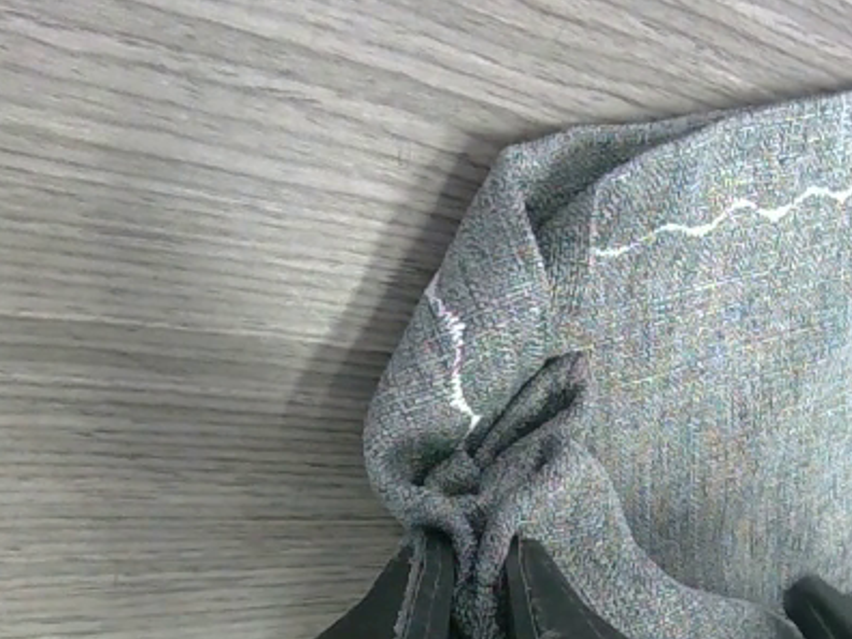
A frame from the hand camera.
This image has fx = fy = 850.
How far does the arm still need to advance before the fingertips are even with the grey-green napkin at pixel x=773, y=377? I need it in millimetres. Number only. 65
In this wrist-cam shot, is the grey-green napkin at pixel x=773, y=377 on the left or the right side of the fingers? right
